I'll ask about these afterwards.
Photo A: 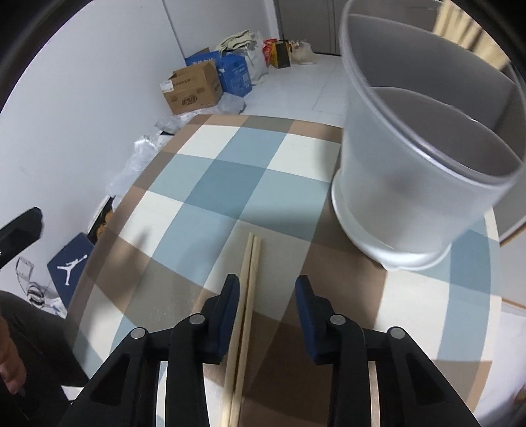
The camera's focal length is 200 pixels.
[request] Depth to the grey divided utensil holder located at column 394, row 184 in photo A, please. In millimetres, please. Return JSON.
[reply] {"result_mm": 75}
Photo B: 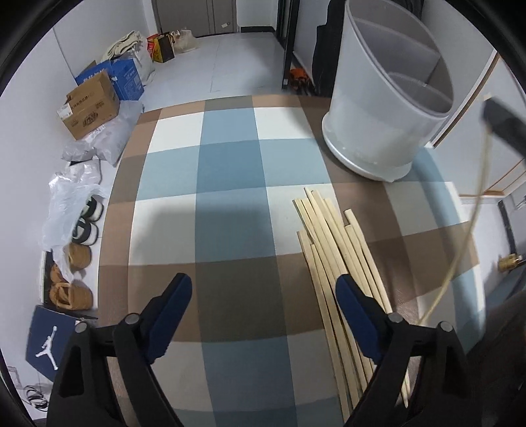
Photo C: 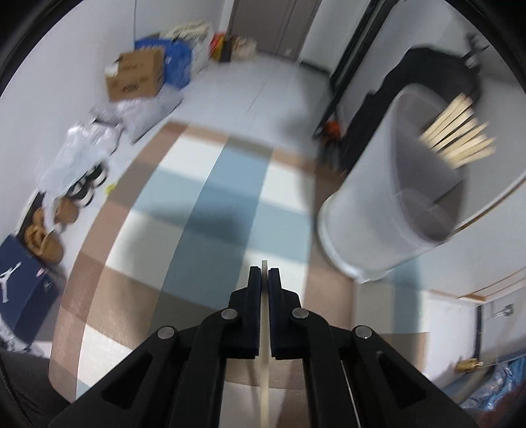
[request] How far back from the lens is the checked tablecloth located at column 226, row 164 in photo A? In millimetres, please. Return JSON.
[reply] {"result_mm": 206}
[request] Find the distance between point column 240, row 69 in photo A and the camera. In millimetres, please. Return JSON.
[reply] {"result_mm": 951}
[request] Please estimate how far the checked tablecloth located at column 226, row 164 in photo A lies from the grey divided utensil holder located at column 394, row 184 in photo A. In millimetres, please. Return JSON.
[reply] {"result_mm": 172}
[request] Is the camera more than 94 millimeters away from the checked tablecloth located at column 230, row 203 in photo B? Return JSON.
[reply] {"result": true}
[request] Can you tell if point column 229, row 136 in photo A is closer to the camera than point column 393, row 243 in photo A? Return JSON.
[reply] {"result": false}
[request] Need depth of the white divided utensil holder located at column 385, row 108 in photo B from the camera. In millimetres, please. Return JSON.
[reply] {"result_mm": 111}
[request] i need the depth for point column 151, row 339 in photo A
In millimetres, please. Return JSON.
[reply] {"result_mm": 65}
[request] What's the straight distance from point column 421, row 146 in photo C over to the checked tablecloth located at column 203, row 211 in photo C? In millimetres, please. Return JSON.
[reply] {"result_mm": 236}
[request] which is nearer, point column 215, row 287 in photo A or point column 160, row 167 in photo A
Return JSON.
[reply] {"result": "point column 215, row 287 in photo A"}
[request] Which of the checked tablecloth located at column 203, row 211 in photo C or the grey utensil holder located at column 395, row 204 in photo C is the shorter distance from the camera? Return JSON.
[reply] {"result": "grey utensil holder"}
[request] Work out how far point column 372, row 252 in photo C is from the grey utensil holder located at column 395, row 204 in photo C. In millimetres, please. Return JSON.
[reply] {"result_mm": 70}
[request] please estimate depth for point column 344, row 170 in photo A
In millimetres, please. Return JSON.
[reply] {"result_mm": 119}
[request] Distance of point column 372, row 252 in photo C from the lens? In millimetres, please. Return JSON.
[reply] {"result_mm": 189}
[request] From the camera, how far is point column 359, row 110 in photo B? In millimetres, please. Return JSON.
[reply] {"result_mm": 132}
